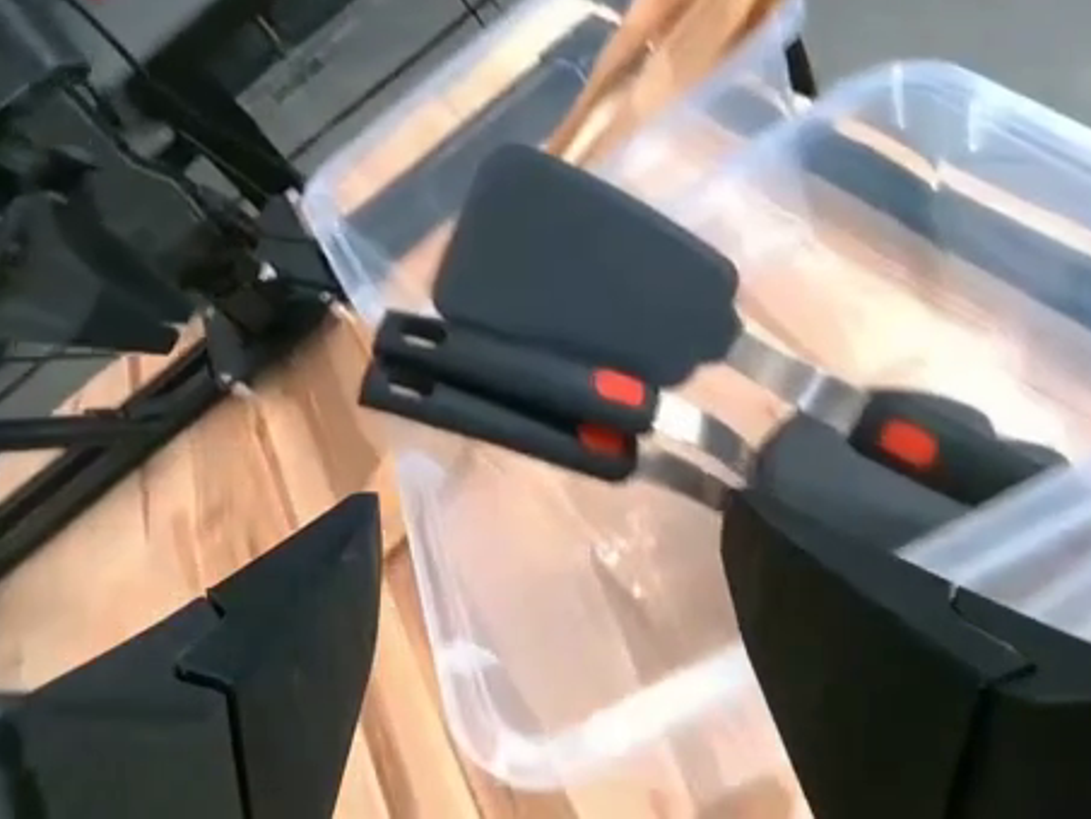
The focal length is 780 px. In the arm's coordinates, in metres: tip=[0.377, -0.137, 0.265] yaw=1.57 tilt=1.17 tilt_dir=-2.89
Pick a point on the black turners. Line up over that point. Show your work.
Black turners: at (584, 266)
Spot straight below the gripper: below the picture
Error right in the picture: about -0.031 m
Error up in the picture: about 0.189 m
Picture right, in the arm's axes = (cos(yaw), sin(yaw)) = (cos(1.57), sin(1.57)) = (0.001, 1.000)
Picture up, in the arm's axes = (-sin(yaw), cos(yaw)) = (-1.000, 0.001)
Move = error right * picture right + error up * picture up = -0.031 * (0.001, 1.000) + 0.189 * (-1.000, 0.001) = (-0.189, -0.031) m
New position = tip + move = (0.377, -0.137) + (-0.189, -0.031) = (0.188, -0.168) m
Distance to move = sqrt((-0.189)^2 + (-0.031)^2) = 0.192 m
Lined up before moving (within 0.02 m)? 0.192 >= 0.02, so no
